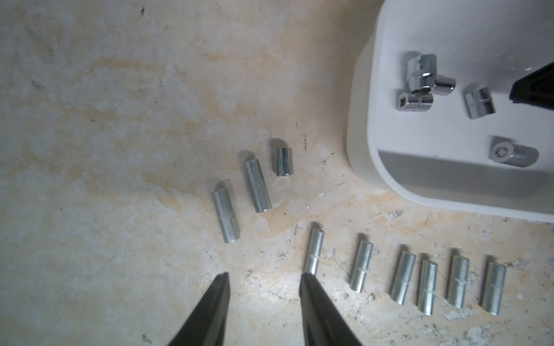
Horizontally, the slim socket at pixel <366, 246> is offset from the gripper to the right.
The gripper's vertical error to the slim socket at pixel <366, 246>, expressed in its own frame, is 5.9 centimeters down.
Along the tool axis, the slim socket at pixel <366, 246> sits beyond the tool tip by 7.8 centimeters.
